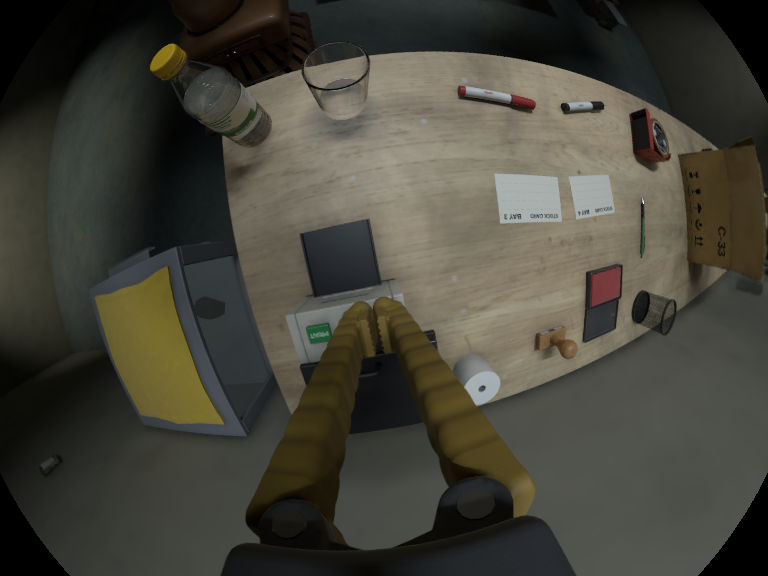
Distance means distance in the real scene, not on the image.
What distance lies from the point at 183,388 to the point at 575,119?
3.033 feet

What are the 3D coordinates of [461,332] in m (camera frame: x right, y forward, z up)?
(0.119, 0.380, -0.069)

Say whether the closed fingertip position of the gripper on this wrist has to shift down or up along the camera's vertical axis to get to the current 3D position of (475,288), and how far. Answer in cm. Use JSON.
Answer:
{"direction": "up", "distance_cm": 3.0}

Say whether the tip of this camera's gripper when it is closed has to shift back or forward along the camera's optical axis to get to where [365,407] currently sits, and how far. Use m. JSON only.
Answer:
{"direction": "forward", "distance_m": 0.047}

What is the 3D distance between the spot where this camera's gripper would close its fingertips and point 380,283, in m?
0.099

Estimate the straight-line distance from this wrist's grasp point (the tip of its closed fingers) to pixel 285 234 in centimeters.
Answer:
19.9

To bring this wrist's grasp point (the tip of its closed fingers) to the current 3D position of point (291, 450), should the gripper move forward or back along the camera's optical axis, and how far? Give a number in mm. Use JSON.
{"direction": "back", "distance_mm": 159}

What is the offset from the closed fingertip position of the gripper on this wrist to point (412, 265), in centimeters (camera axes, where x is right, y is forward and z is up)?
(4.8, 12.3, 6.2)

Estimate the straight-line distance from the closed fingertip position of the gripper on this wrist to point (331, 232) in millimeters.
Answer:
141

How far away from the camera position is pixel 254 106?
23.3 cm

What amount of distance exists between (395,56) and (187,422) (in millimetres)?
810

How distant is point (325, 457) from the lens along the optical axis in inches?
2.97

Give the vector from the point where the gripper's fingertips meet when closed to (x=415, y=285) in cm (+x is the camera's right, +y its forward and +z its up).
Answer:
(5.2, 13.0, 3.5)

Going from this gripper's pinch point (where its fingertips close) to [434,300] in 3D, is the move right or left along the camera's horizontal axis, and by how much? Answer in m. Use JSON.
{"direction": "right", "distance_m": 0.081}

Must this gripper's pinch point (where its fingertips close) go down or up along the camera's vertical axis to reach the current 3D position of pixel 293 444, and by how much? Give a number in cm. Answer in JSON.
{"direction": "down", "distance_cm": 2.5}

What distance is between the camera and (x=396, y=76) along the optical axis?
29.4cm

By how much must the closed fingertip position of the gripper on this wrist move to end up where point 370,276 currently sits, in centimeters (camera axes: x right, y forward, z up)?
(-0.9, 9.4, 4.6)

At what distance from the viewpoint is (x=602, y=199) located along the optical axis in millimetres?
342

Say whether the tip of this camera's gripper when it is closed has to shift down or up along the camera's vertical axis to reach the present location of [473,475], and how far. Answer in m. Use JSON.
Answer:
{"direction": "down", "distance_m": 0.019}

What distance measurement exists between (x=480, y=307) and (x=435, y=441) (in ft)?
1.034
